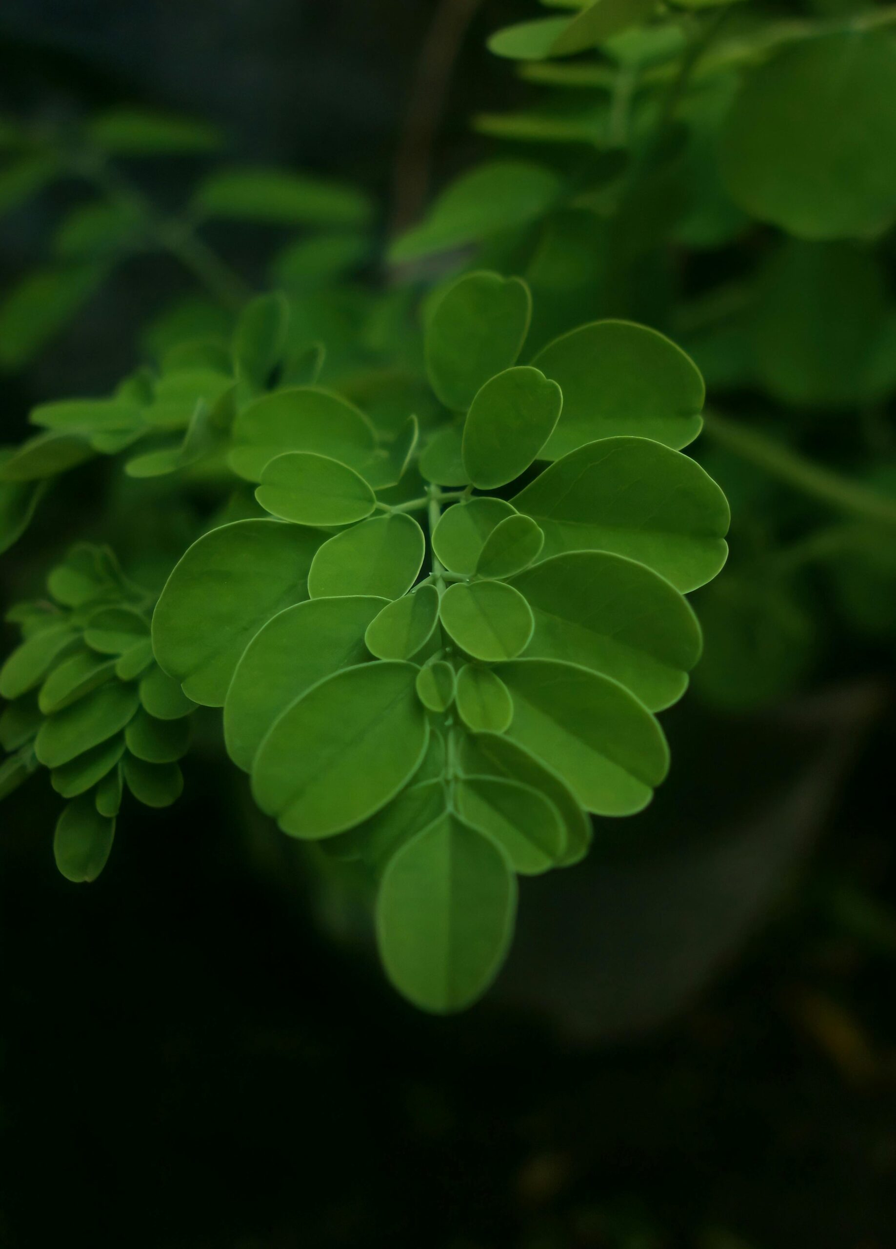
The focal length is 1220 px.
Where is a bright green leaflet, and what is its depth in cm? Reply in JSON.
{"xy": [633, 509], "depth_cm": 11.8}
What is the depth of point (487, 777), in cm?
11.0
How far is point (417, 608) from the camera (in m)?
0.118
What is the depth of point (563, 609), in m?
0.117
